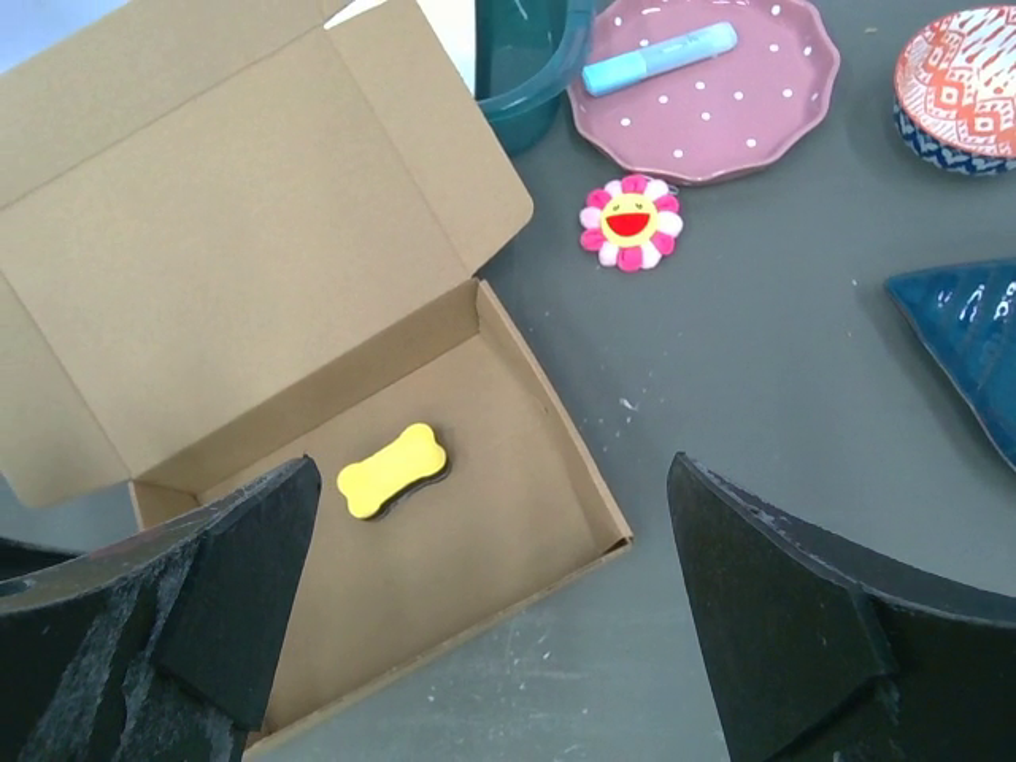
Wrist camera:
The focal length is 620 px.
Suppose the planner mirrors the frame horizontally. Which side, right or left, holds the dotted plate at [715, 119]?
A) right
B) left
B
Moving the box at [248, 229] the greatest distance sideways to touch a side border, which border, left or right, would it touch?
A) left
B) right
B
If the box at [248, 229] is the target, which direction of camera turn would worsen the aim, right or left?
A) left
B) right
B
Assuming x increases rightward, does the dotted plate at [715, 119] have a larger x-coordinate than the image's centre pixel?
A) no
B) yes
B
